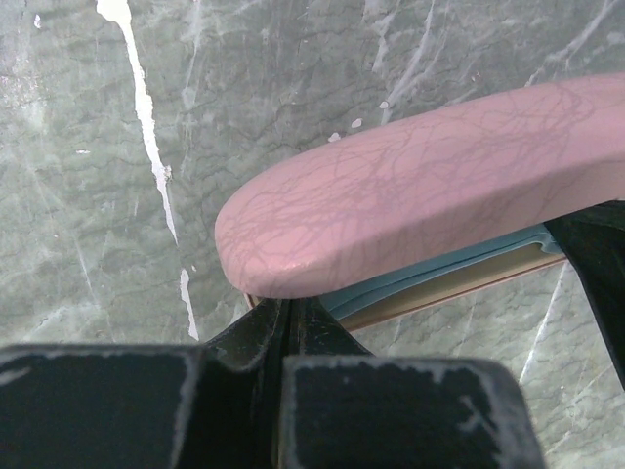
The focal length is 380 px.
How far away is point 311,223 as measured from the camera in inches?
4.18

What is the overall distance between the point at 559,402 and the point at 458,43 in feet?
0.60

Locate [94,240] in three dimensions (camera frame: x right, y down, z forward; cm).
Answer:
(-8.4, 0.2, 14.6)

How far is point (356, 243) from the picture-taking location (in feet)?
0.33

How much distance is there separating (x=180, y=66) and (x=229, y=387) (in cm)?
13.2

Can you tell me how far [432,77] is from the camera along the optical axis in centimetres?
15.5

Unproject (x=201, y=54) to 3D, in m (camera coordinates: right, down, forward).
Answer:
(-0.040, -0.067, 0.140)

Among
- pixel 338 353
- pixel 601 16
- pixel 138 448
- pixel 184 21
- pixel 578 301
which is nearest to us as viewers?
pixel 138 448

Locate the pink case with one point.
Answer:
(420, 187)

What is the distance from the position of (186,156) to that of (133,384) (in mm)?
126

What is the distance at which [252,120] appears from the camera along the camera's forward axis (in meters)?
0.15

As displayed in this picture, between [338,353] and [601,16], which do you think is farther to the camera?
[601,16]

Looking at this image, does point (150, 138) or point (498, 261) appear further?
point (498, 261)

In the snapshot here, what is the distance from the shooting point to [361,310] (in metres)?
0.16

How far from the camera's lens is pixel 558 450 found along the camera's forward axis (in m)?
0.20

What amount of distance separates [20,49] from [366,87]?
124mm

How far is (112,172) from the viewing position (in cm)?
14.3

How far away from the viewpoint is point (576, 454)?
0.21 metres
